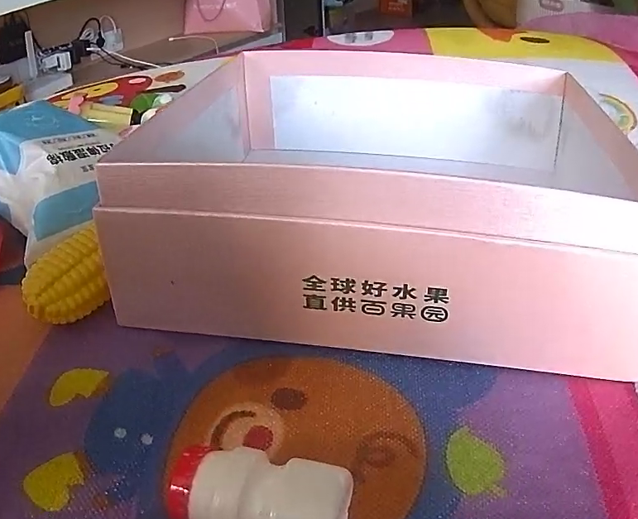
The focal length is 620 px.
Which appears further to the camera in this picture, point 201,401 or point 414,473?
point 201,401

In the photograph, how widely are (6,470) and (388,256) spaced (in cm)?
13.8

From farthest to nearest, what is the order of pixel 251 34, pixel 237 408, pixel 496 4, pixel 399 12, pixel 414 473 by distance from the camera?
pixel 399 12, pixel 251 34, pixel 496 4, pixel 237 408, pixel 414 473

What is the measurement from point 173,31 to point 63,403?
2319mm

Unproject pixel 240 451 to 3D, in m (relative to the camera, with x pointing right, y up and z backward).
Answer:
(-0.019, -0.047, -0.147)

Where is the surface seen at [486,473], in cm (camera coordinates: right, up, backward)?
(5.0, -6.0, -16.8)

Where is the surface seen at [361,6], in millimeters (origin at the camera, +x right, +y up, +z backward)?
(300, 1675, -3819)

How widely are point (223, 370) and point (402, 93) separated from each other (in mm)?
223

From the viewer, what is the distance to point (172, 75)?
0.535 meters

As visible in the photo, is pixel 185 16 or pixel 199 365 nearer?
pixel 199 365

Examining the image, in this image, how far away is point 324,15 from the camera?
2798 millimetres

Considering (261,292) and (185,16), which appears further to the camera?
(185,16)

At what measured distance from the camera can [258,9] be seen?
7.396ft

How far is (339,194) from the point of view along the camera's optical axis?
7.38 inches

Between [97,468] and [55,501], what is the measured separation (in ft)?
0.055

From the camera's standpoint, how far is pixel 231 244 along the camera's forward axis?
20.0cm

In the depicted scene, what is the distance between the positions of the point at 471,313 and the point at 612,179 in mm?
105

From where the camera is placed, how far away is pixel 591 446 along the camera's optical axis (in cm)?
17.4

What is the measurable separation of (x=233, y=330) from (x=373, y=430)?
0.211ft

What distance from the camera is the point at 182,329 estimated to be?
0.733ft

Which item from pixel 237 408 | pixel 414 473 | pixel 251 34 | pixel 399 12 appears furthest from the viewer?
pixel 399 12

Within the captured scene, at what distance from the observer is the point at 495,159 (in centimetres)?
36.6

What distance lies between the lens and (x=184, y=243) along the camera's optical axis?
0.203 metres
